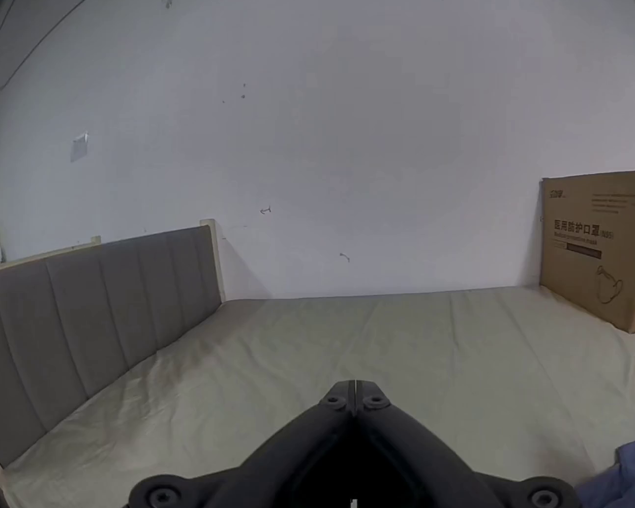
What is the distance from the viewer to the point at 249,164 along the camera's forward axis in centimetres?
117.6

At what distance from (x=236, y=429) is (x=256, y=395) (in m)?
0.105

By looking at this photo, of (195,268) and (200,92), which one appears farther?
(200,92)

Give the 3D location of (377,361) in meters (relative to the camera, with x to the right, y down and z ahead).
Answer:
(0.139, 0.258, 0.626)

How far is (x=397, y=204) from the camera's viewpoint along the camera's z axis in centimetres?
108.9

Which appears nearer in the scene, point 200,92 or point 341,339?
point 341,339

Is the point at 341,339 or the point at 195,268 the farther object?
the point at 195,268

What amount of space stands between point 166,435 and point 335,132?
3.725 feet

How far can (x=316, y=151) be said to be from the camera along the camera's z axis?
1114 mm

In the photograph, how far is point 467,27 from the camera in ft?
2.831

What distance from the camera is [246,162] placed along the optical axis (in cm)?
117.7

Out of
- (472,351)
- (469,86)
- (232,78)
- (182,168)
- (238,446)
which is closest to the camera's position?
(238,446)

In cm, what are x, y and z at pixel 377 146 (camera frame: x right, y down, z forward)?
(23.7, -43.9, 106.3)

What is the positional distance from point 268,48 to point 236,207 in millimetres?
763

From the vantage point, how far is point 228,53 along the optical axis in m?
1.102

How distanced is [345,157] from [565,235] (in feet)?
3.181

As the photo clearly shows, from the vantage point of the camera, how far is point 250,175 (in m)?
1.184

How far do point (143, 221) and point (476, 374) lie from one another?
1.597 m

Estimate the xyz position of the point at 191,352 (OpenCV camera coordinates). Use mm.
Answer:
(-378, 283, 744)

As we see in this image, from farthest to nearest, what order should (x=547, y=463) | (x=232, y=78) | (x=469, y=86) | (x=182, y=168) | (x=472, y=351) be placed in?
1. (x=182, y=168)
2. (x=232, y=78)
3. (x=469, y=86)
4. (x=472, y=351)
5. (x=547, y=463)

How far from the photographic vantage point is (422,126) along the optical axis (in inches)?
39.80

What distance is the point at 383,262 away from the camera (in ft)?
3.735

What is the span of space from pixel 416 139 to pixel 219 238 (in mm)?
967
